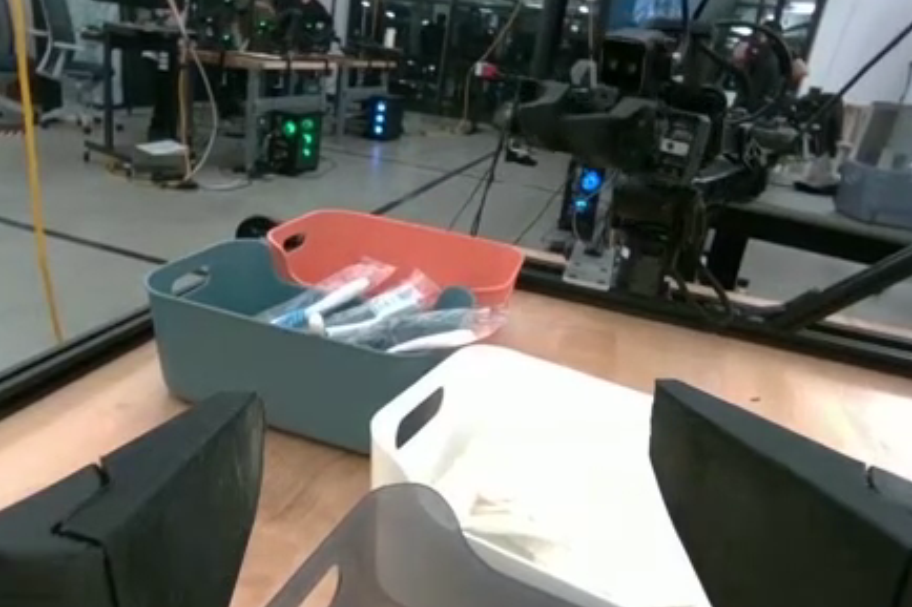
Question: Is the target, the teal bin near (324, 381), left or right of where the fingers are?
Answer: Aligning the TCP with the teal bin near (324, 381) requires a shift to the left.

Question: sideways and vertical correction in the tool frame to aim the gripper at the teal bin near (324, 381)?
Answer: The sideways and vertical offset from the gripper's axis to the teal bin near (324, 381) is 2.0 in left and 5.1 in down.

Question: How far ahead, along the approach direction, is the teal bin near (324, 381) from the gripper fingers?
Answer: The gripper's remaining advance to be level with the teal bin near (324, 381) is 9.9 in.

